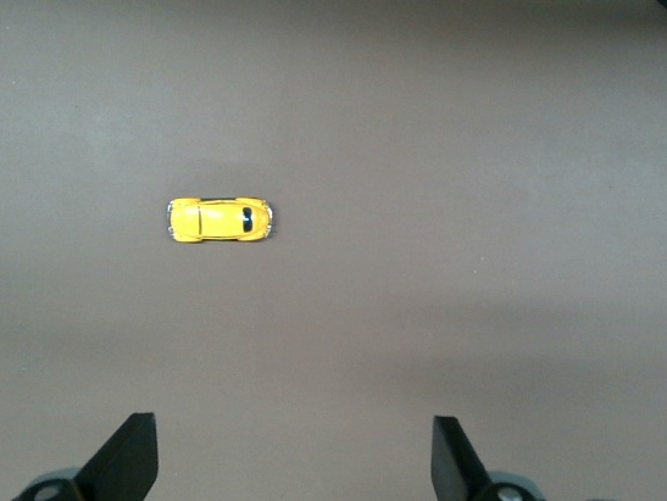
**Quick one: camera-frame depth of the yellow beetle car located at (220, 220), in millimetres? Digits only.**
490

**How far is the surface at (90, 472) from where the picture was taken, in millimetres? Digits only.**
114

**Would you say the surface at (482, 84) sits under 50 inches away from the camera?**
Yes

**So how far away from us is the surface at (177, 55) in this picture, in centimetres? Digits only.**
50.5

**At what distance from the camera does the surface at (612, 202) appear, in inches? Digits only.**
20.8

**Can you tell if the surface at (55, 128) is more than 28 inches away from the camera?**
No

